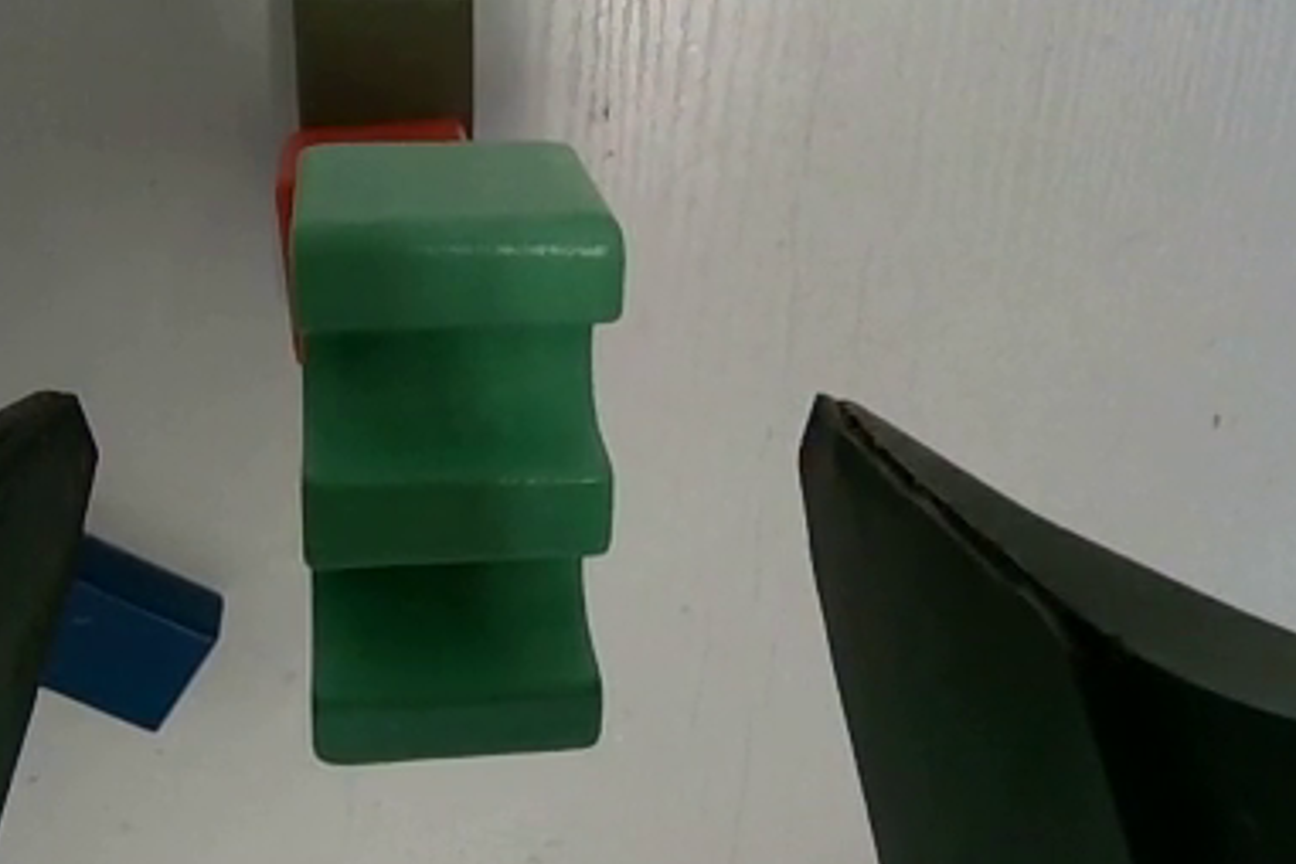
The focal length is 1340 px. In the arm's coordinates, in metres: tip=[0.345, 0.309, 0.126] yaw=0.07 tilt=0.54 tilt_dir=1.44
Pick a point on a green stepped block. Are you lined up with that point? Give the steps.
Green stepped block: at (457, 270)
Going straight down, the gripper lands at: (444, 423)
Offset right in the picture ≈ 0.000 m
Offset up in the picture ≈ 0.026 m
Picture right, in the arm's axes = (cos(yaw), sin(yaw)) = (cos(0.07), sin(0.07)) = (0.998, 0.070)
Picture up, in the arm's axes = (-sin(yaw), cos(yaw)) = (-0.070, 0.998)
Move = offset right × picture right + offset up × picture up = 0.000 × (0.998, 0.070) + 0.026 × (-0.070, 0.998) = (-0.002, 0.026) m
Goal = tip + move = (0.345, 0.309) + (-0.002, 0.026) = (0.343, 0.335) m
Distance to move = √((-0.002)² + 0.026²) = 0.026 m
Lined up (within 0.02 m)? 0.026 ≥ 0.02, so no
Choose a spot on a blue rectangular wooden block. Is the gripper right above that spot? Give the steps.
Blue rectangular wooden block: at (141, 627)
Going straight down, the gripper lands at: (444, 423)
Offset right in the picture ≈ -0.056 m
Offset up in the picture ≈ -0.096 m
Picture right, in the arm's axes = (cos(yaw), sin(yaw)) = (cos(0.07), sin(0.07)) = (0.998, 0.070)
Picture up, in the arm's axes = (-sin(yaw), cos(yaw)) = (-0.070, 0.998)
Move = offset right × picture right + offset up × picture up = -0.056 × (0.998, 0.070) + (-0.096) × (-0.070, 0.998) = (-0.049, -0.100) m
Goal = tip + move = (0.345, 0.309) + (-0.049, -0.100) = (0.296, 0.209) m
Distance to move = √((-0.049)² + (-0.100)²) = 0.111 m
Lined up (within 0.02 m)? 0.111 ≥ 0.02, so no
